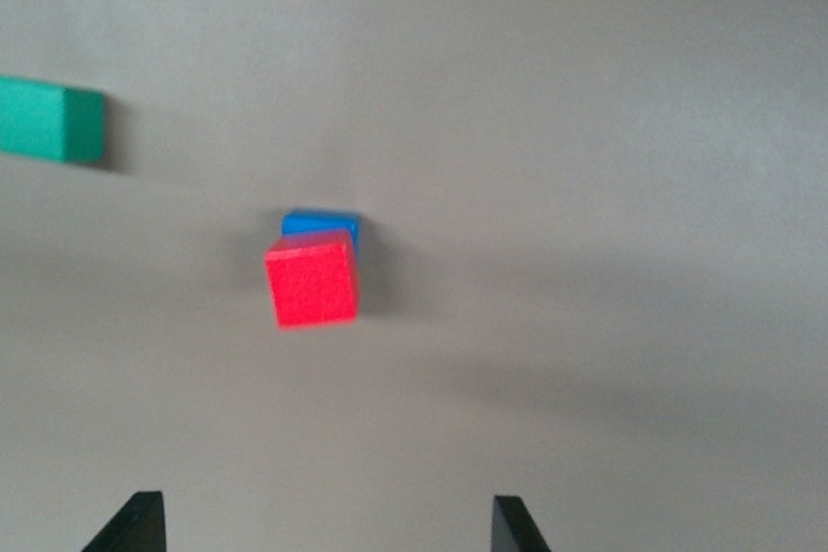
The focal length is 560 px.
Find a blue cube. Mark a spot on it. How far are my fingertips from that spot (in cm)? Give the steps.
Where the fingertips would meet: at (334, 509), depth ≈ 16.4 cm
Blue cube: at (304, 221), depth ≈ 37.7 cm
Ahead = object depth - fingertip depth = 37.7 - 16.4 = 21.3 cm
Right of the fingertips ≈ -3.4 cm
Down from the fingertips ≈ -11.7 cm
Total distance = √(ahead² + right² + down²) = √(21.3² + (-3.4)² + (-11.7)²) = 24.5 cm
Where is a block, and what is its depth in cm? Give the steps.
Pixel: (42, 120)
Opposite edges: (41, 157), (53, 83)
Apparent size = √((53 - 41)² + (157 - 83)²) = 75 px
True size ≈ 4.9 cm
Distance from the camera = focal length · true size / apparent size = 560 · 4.9 / 75 = 36.6 cm
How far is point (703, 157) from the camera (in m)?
0.388
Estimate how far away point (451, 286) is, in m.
0.428
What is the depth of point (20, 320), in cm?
46.2
